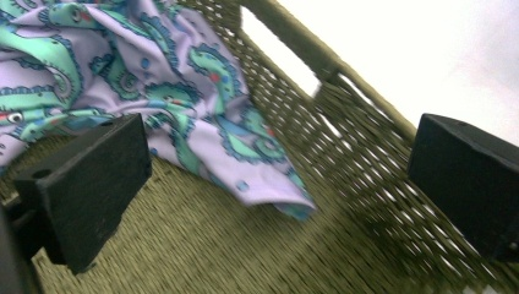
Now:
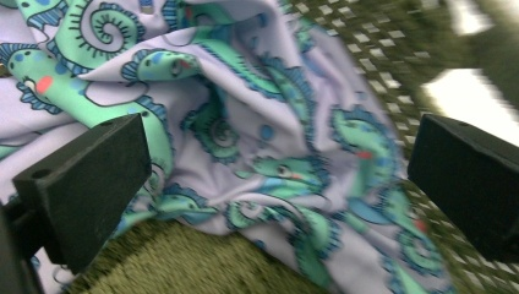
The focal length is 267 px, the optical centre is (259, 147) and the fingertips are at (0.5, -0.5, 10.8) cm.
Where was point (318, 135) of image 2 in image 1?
[180, 63]
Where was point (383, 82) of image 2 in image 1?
[226, 35]
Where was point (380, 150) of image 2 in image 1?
[222, 71]
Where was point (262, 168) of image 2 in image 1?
[151, 96]
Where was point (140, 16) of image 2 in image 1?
out of view
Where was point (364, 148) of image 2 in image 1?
[209, 70]
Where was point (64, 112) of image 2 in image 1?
[4, 45]
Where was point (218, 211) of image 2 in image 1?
[115, 118]
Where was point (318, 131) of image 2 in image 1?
[180, 61]
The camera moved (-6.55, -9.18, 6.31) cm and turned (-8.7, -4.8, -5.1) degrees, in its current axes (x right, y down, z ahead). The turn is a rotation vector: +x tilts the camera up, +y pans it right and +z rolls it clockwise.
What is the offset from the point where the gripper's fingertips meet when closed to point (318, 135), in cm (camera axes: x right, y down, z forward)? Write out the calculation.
Same point in image 1: (180, 63)
Lens distortion: small
Without the rotation = (180, 63) rotated by (8.7, 4.8, 5.1) degrees = (209, 12)
Disparity in y = 12 - 135 = -123 px
Pixels from centre = 12 - 147 = -135 px
Depth = (focal length * move down - pixels from centre * move ahead) / disparity = (267 * (-9.18) - (-135) * 6.31) / (-123) = (-2451.06 - (-851.85)) / (-123) = -1599.21 / (-123) = 13.0 cm
Right of the camera = (x - centre x) * depth / focal length = (318 - 259) * 13.0 / 267 = 2.9 cm
Down from the camera = (y - centre y) * depth / focal length = (135 - 147) * 13.0 / 267 = -0.6 cm
From the fingertips = (right, down, depth) - fingertips = (2.9, -0.6, 13.0) - (0.5, -0.5, 10.8) = (2.4, -0.1, 2.2) cm
Between the fingers? no
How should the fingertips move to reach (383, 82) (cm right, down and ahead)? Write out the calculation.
Same point in image 1: (226, 35)
Lens distortion: small
Without the rotation = (226, 35) rotated by (8.7, 4.8, 5.1) degrees = (260, -17)
Disparity in x = 260 - 383 = -123 px
Pixels from centre = 260 - 259 = 1 px
Depth = (focal length * move right - pixels from centre * move ahead) / disparity = (267 * (-6.55) - 1 * 6.31) / (-123) = (-1748.85 - 6.31) / (-123) = -1755.16 / (-123) = 14.3 cm
Right of the camera = (x - centre x) * depth / focal length = (383 - 259) * 14.3 / 267 = 6.6 cm
Down from the camera = (y - centre y) * depth / focal length = (82 - 147) * 14.3 / 267 = -3.5 cm
From the fingertips = (right, down, depth) - fingertips = (6.6, -3.5, 14.3) - (0.5, -0.5, 10.8) = (6.1, -3.0, 3.5) cm
Between the fingers? no
